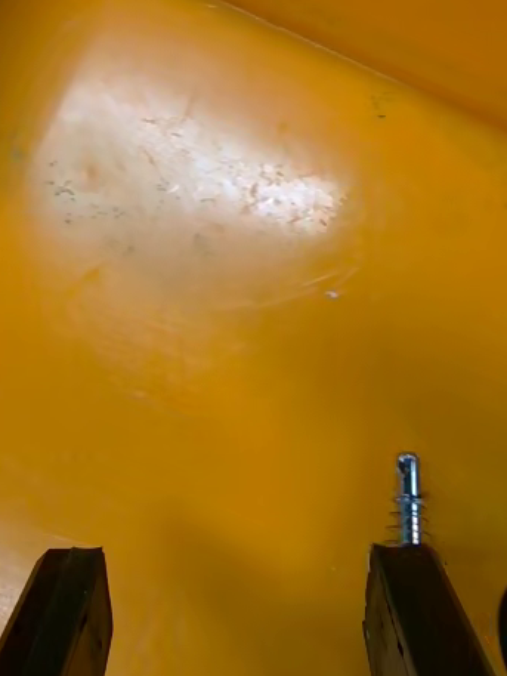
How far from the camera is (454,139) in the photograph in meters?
0.140

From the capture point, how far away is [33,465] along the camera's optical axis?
0.512 feet

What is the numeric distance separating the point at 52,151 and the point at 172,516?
4.00 inches

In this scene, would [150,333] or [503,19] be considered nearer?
[503,19]

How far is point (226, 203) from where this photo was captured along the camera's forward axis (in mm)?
147

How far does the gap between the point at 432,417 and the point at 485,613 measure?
48 millimetres

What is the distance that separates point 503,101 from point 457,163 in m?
0.018

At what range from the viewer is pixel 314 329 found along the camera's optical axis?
0.146 metres

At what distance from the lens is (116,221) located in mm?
151

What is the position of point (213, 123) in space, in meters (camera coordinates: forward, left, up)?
(0.147, 0.010, 0.056)

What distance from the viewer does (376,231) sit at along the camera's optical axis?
14.3cm

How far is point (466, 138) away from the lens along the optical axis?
0.140 metres

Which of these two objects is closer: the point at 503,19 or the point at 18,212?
the point at 503,19

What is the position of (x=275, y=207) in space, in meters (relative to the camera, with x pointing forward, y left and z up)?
(0.146, -0.006, 0.033)

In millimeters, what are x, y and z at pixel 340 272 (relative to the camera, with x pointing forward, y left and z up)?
(145, -22, 16)

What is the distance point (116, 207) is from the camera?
151 millimetres

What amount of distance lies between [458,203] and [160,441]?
96mm

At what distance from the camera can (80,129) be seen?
0.496 feet

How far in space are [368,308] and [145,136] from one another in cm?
7.3

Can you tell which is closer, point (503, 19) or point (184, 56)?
point (503, 19)
